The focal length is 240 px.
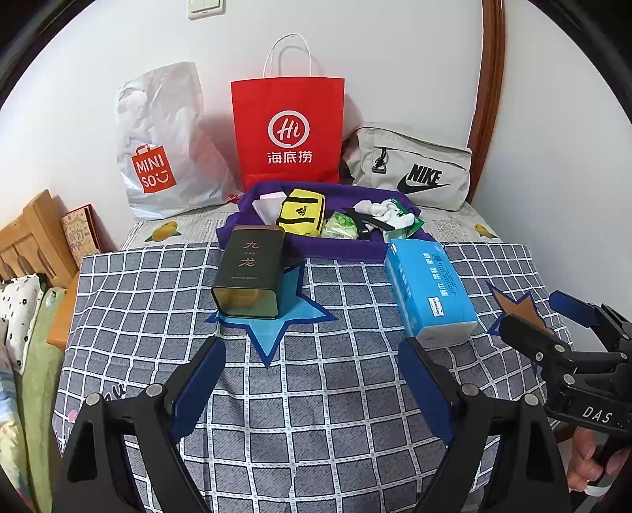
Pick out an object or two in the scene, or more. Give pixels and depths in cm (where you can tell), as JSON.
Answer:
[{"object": "dark tin", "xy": [249, 272], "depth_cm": 28.0}, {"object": "yellow pouch", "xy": [302, 211], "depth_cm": 40.8}, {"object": "white Miniso bag", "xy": [158, 158], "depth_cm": 34.7}, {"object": "grey Nike bag", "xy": [415, 170], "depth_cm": 48.8}, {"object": "blue star", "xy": [277, 320], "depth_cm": 30.7}, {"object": "wooden headboard", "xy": [32, 237]}]

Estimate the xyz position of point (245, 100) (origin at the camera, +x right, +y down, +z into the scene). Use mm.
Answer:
(-133, -347, 382)

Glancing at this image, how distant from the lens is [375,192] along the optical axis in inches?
20.06

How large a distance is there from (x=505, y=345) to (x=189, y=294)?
47.3cm

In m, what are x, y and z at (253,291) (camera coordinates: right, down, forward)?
(-0.066, 0.020, 0.270)

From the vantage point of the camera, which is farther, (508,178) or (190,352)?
(508,178)

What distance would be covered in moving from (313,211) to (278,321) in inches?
7.82

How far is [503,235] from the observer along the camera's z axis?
58.9 centimetres

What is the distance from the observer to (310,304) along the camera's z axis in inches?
12.92

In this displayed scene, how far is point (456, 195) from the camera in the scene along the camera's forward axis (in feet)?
1.703

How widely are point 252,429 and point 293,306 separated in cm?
16.8

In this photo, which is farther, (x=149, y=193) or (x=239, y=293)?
(x=149, y=193)

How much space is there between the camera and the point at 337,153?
484 millimetres

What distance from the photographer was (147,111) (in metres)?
0.279

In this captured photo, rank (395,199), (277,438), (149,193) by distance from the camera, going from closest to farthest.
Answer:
(277,438) < (149,193) < (395,199)

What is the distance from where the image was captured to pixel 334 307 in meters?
0.326

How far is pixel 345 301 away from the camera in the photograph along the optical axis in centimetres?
33.3

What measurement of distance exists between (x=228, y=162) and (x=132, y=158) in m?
0.272
